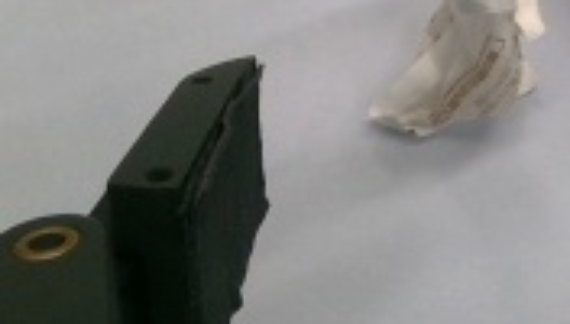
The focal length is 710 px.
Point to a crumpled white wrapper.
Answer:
(467, 50)

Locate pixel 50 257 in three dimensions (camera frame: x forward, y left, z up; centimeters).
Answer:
(7.1, 2.2, -0.9)

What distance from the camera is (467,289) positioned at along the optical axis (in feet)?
0.522

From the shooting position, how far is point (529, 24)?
0.492ft

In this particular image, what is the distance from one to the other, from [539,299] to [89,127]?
0.364 feet

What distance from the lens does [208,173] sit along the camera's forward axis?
0.259 ft

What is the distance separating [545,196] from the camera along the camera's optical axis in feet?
0.547

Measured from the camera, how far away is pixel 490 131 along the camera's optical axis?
0.567ft

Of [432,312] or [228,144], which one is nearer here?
[228,144]

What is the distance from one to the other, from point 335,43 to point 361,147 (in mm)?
29

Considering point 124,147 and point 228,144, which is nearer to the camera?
point 228,144

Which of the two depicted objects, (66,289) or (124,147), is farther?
(124,147)

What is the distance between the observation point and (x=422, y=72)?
0.548 ft

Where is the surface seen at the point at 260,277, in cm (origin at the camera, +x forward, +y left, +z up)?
(16.0, 0.5, -2.5)

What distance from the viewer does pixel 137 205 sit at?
0.240 ft

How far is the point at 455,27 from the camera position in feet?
0.498

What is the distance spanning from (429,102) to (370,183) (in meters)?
0.024
